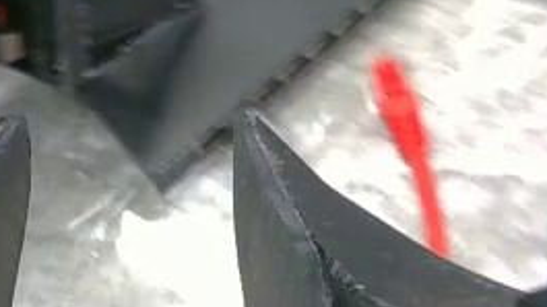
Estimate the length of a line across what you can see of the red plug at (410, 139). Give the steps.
Real size: about 7.4 cm
Opposite edges: (381, 57), (449, 247)
Size in the image = sqrt((449 - 381)^2 + (247 - 57)^2) = 202 px
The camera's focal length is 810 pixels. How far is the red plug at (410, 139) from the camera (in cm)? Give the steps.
Depth = focal length * real size / size in the image = 810 * 7.4 / 202 = 29.7 cm
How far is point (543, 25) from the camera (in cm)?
32.2
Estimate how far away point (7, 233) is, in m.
0.13
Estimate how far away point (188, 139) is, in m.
0.30
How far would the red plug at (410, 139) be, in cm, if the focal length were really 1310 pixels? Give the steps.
Depth = focal length * real size / size in the image = 1310 * 7.4 / 202 = 48.0 cm
